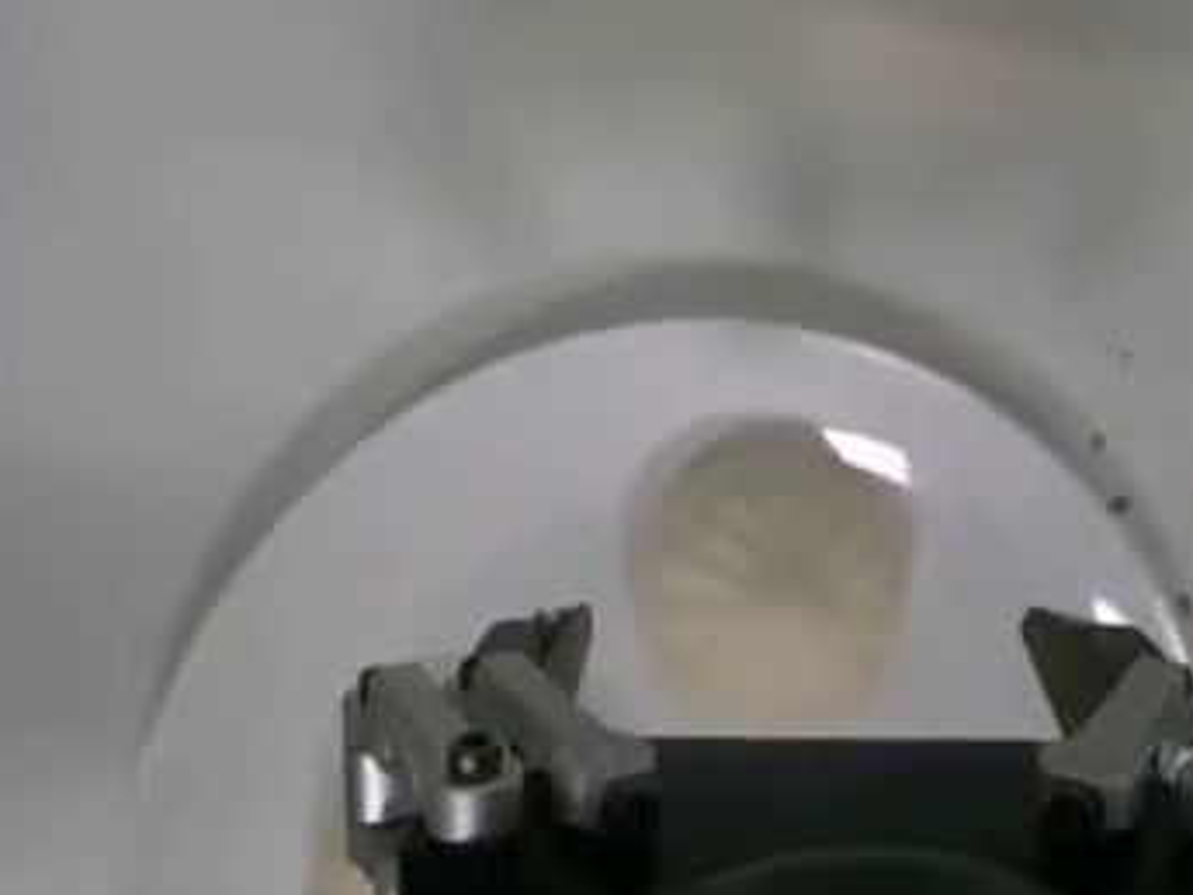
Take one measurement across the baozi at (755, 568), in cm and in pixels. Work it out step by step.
Real size ~ 8.7 cm
Endpoints: (625, 568), (910, 568)
Size in the image = 910 - 625 = 285 px
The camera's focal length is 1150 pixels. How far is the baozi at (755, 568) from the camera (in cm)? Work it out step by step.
Depth = focal length * real size / size in the image = 1150 * 8.7 / 285 = 35.1 cm
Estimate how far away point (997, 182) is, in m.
0.388
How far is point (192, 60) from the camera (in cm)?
34.2
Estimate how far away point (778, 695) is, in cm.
34.7
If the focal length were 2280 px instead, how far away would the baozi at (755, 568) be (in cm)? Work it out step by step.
Depth = focal length * real size / size in the image = 2280 * 8.7 / 285 = 69.6 cm
